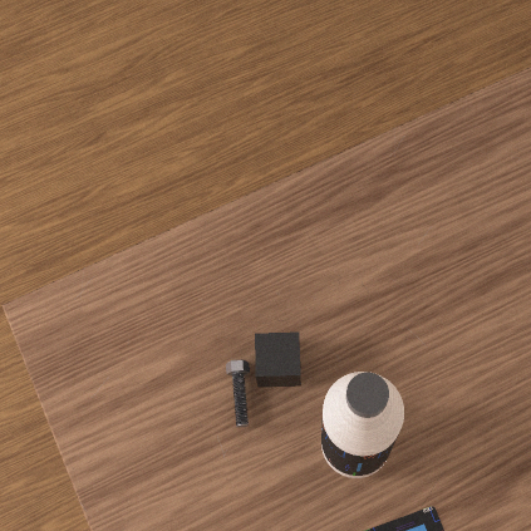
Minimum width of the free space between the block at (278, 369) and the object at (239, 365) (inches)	0.3
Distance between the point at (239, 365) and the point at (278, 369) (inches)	1.7
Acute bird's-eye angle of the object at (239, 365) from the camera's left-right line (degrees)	85
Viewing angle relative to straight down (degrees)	22
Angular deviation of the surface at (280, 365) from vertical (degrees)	90
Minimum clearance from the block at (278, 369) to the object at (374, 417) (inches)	1.6
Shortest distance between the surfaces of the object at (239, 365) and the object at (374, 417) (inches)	2.6
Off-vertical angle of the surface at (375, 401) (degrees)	89
